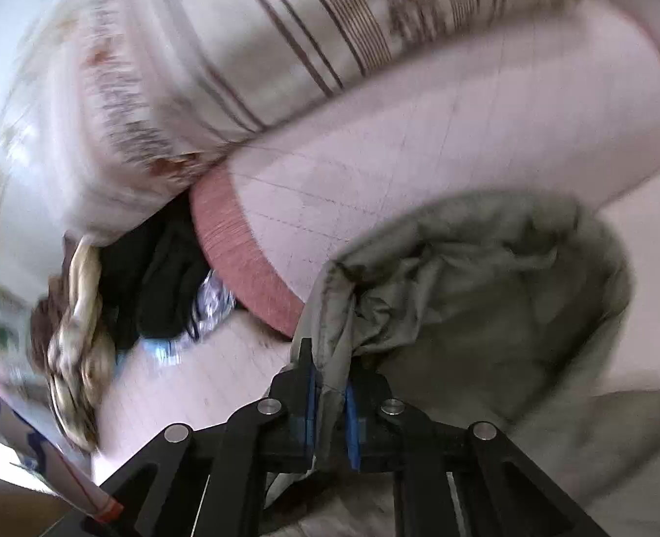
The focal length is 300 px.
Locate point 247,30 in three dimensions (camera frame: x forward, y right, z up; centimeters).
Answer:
(17.2, -6.3, 18.5)

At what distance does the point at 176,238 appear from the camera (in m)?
0.397

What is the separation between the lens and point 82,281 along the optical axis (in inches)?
15.40

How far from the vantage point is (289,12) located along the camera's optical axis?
0.541ft

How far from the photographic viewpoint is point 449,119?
0.222 m

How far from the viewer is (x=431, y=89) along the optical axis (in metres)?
0.222

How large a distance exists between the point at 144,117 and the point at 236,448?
27.4cm

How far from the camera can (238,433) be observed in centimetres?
6.6

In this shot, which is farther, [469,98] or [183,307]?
[183,307]

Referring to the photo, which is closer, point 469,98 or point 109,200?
point 469,98

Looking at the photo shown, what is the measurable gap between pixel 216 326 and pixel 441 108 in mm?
402

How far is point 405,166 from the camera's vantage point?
24.2 centimetres

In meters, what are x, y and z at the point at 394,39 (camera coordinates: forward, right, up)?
(0.200, 0.057, 0.198)

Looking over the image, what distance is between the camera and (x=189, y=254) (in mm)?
401

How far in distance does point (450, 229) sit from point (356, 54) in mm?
179

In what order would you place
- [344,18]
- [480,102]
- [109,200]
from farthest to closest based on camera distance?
[109,200] → [480,102] → [344,18]

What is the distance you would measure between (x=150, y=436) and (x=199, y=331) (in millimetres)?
210

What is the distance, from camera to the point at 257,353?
1.271 feet

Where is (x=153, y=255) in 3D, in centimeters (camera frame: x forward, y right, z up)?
(41.7, -28.0, 2.1)

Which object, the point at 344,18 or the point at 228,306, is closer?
the point at 344,18

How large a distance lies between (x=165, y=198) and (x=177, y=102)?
15.3 centimetres

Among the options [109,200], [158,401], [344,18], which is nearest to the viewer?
[344,18]

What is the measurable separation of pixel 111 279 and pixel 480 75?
606mm
